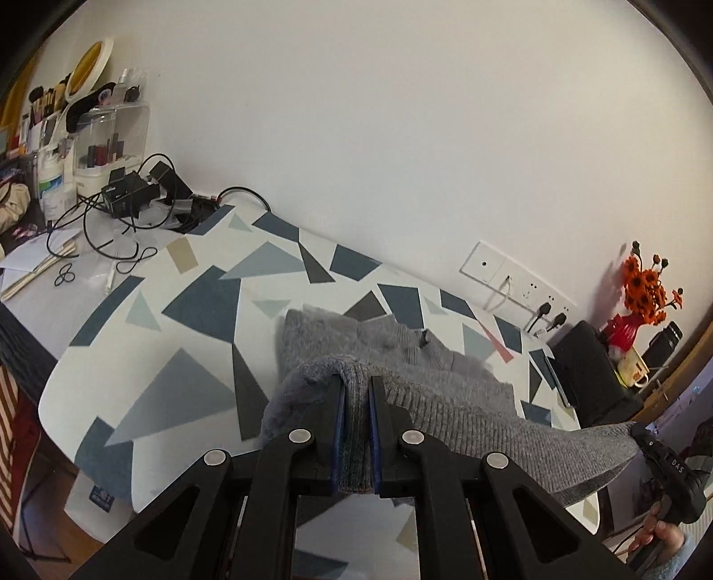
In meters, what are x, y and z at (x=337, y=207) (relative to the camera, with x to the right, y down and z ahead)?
(-0.041, -0.180, 0.585)

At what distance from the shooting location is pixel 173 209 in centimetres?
47.9

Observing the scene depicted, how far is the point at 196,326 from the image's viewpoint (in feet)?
1.018

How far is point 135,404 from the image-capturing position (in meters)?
0.198

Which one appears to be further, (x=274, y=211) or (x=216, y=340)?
(x=274, y=211)

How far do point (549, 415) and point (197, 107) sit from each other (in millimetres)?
1057

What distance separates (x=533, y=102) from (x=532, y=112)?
0.024 meters

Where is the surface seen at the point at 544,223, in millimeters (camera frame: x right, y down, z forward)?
(440, -162, 528)

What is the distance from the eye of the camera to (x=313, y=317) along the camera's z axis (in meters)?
0.379

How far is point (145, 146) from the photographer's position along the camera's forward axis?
51.8 centimetres

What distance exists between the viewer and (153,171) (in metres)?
0.462

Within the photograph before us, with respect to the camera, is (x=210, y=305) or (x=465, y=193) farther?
(x=465, y=193)

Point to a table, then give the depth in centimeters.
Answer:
(168,371), 24.8 centimeters

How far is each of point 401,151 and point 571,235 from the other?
0.461 m

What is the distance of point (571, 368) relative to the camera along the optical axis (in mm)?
579

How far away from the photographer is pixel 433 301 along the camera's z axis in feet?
1.905

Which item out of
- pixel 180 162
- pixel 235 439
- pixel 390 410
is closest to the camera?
pixel 390 410

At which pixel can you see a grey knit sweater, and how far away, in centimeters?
[401,357], 38.5 centimeters

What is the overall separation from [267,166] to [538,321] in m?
0.807
